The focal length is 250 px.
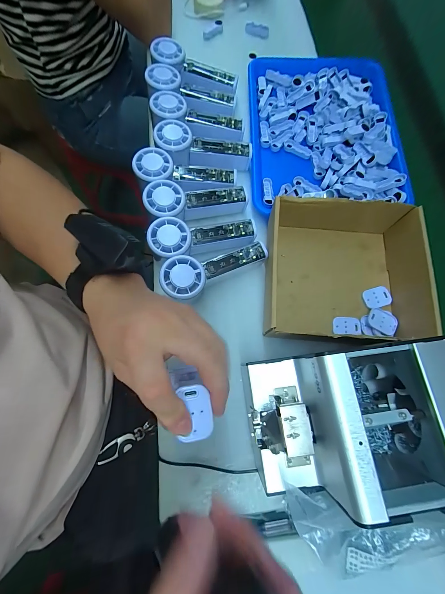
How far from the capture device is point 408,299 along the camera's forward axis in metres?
0.345

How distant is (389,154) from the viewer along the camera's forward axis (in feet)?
1.311

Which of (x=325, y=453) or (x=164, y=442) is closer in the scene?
(x=325, y=453)

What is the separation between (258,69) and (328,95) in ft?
0.461

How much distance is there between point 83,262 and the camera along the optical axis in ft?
0.736

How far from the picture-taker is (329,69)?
18.18 inches

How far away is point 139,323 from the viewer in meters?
0.184

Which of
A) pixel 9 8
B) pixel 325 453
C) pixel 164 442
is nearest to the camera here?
pixel 325 453

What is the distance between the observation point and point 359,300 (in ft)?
1.186

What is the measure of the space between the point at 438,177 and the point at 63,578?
6.573 ft

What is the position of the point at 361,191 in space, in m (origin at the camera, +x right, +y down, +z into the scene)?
(0.220, -0.166, 0.388)

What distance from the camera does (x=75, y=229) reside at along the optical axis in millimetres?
222

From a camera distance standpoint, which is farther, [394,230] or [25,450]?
[394,230]

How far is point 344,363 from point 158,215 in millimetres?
282

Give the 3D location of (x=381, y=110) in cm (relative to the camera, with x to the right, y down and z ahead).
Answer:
(27.2, -31.9, 42.1)

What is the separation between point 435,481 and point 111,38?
0.952 metres

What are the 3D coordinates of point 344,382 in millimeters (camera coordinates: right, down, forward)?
(101, 71, 203)

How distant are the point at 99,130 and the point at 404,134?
1.466 m

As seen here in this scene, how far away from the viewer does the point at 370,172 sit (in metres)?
0.407

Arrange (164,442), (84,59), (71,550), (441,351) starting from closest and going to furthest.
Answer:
(441,351)
(164,442)
(71,550)
(84,59)

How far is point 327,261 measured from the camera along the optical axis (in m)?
0.383

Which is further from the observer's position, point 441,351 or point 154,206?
point 154,206

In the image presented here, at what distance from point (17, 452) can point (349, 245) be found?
0.475 meters
